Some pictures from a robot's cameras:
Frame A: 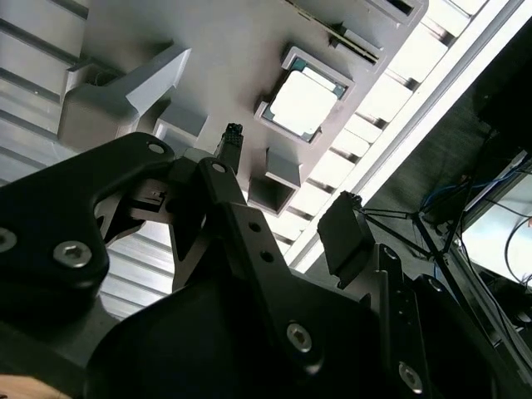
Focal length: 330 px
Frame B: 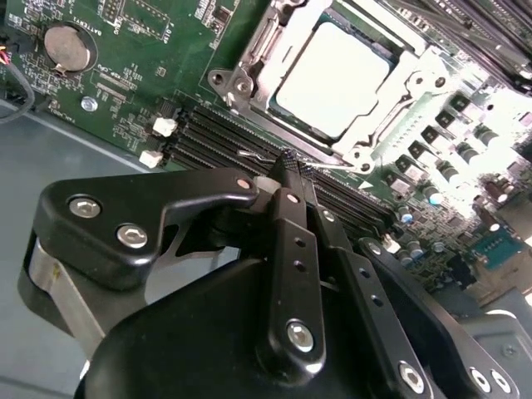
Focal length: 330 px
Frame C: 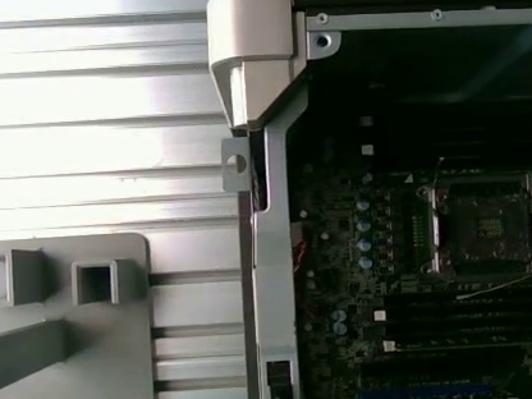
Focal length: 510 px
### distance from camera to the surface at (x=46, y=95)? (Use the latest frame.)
~39.8 cm

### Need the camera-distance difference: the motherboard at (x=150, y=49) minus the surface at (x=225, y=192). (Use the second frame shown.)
~5.3 cm

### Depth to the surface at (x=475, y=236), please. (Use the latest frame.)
~35.7 cm

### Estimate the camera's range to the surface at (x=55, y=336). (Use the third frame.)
~35.6 cm

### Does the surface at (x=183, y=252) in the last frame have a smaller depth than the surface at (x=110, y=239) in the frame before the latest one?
no

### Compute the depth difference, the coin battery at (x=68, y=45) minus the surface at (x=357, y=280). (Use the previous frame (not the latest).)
~6.3 cm

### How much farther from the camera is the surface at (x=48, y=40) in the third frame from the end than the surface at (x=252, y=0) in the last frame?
3.7 cm

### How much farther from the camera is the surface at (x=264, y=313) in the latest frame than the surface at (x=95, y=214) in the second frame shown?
13.6 cm

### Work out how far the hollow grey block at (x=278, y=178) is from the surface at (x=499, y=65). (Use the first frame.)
~115.2 cm

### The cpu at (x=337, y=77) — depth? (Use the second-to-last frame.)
~15.3 cm

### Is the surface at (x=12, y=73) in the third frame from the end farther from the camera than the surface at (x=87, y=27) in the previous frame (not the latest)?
yes

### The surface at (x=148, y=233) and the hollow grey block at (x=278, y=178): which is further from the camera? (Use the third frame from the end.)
the surface at (x=148, y=233)

